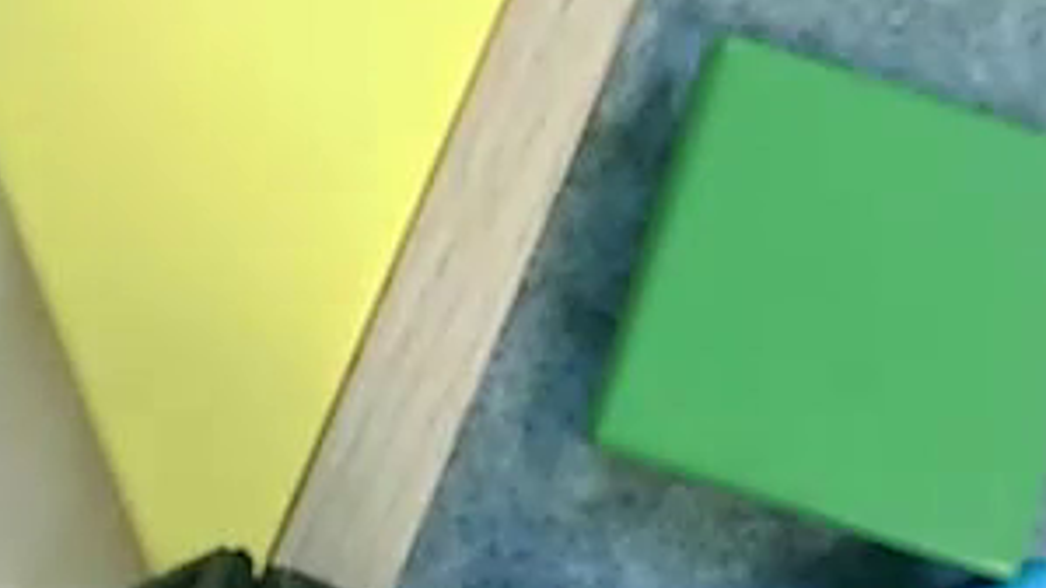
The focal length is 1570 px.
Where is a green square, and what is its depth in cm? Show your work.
Position in the image: (855, 337)
Endpoints: (803, 509), (931, 98)
Size in pixels = sqrt((931 - 803)^2 + (509 - 98)^2) = 430 px
Real size ≈ 3.5 cm
Depth = focal length * real size / size in pixels = 1570 * 3.5 / 430 = 12.8 cm
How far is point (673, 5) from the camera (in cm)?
13.9
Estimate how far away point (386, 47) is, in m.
0.128
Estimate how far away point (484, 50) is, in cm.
12.9
